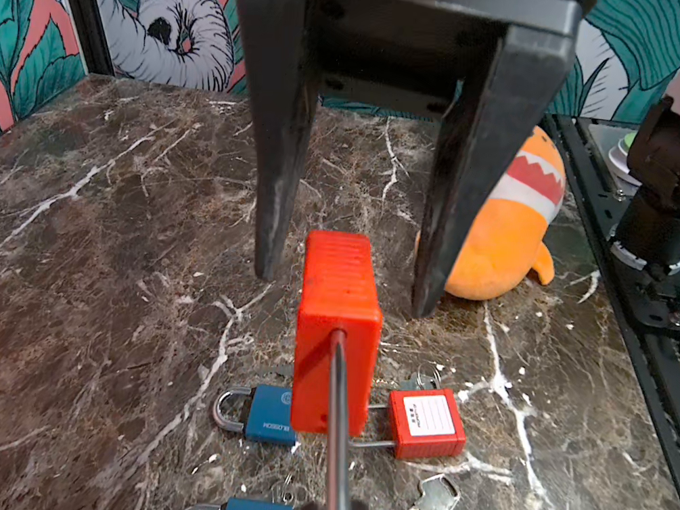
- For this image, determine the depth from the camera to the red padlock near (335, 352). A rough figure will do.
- 4 in or so.
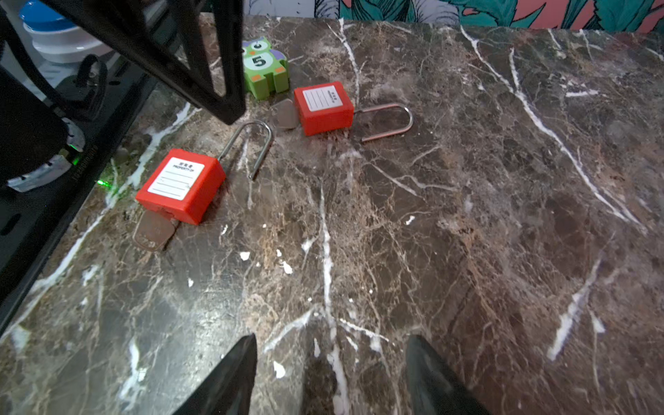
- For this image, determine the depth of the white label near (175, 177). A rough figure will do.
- 7 in or so.
